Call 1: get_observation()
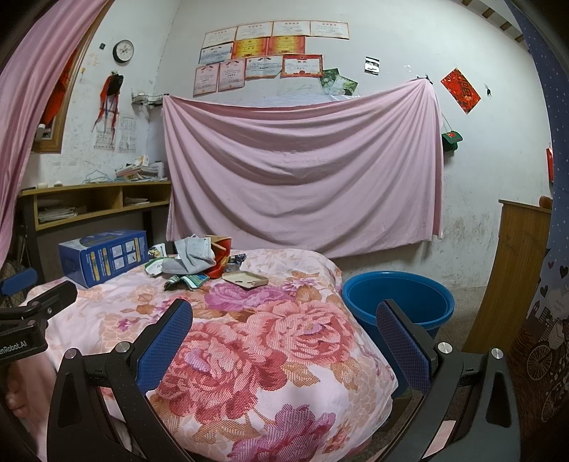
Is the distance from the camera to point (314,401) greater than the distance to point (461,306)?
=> No
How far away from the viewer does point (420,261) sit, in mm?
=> 1253 millimetres
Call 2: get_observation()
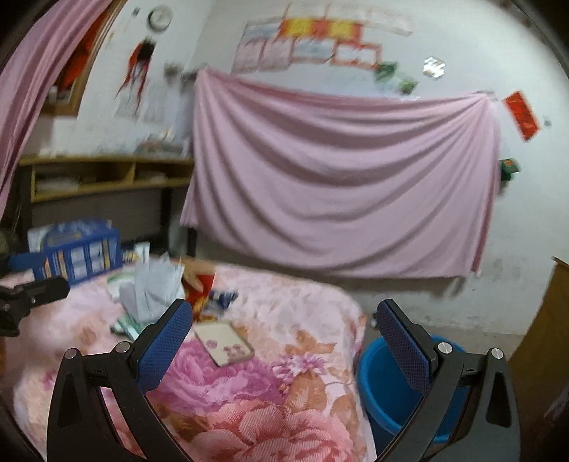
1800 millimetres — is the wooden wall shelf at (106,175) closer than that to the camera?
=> Yes
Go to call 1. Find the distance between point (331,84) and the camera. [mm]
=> 1107 millimetres
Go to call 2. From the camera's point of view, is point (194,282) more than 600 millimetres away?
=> No
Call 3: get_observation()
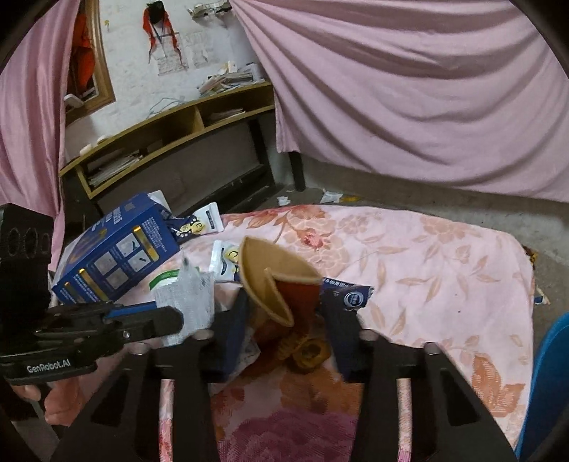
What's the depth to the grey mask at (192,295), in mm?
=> 112 millimetres
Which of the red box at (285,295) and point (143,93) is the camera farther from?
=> Point (143,93)
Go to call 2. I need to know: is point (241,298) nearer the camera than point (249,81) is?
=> Yes
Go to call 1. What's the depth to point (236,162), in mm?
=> 1232 millimetres
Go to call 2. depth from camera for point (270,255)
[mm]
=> 1147 millimetres
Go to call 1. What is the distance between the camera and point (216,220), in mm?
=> 1269 millimetres
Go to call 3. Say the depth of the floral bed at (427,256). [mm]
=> 173 millimetres
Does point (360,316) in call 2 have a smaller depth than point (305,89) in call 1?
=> Yes
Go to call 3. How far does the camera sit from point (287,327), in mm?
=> 101 millimetres
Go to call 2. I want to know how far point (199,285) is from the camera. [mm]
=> 242 millimetres
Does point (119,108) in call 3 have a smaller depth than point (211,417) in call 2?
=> No
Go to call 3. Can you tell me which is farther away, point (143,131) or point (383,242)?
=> Point (143,131)
